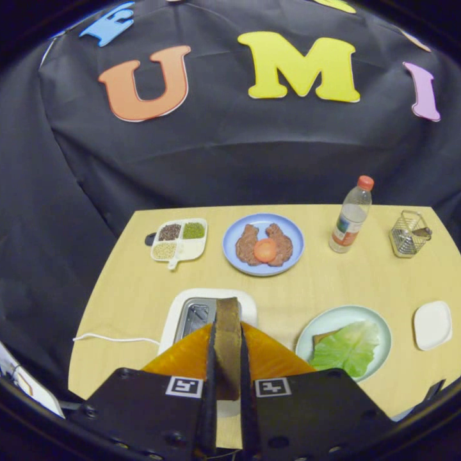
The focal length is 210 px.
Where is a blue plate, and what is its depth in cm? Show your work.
Location: (259, 219)
Endpoints: (223, 244), (303, 244)
Size in pixels = 303 - 223 = 80 px
True size ~ 20.8 cm
Distance from the camera = focal length * true size / size in pixels = 210 * 20.8 / 80 = 54.6 cm
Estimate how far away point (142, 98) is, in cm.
46.1
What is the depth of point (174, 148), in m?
0.615
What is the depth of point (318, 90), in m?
0.434
